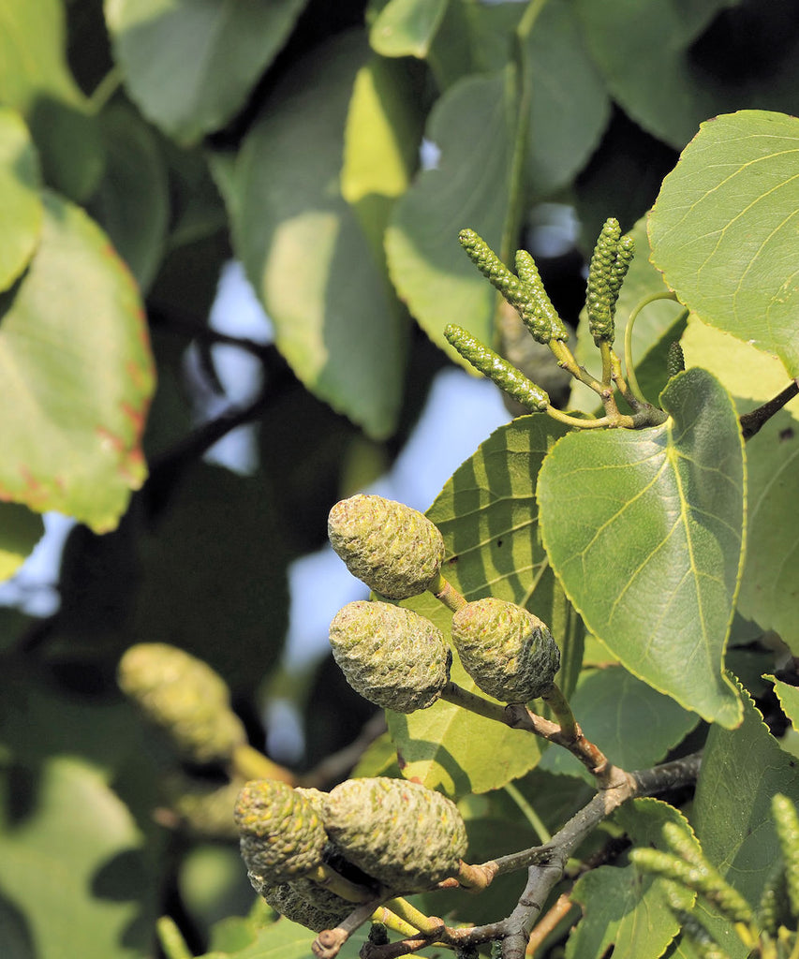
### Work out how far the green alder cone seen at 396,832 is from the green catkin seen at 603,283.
4.2 inches

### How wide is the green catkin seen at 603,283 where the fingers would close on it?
0.2 inches

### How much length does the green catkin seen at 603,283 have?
0.9 inches

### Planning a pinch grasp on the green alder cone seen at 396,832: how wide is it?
0.7 inches

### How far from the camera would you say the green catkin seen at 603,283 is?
12.2 inches

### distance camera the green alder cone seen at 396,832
11.1 inches

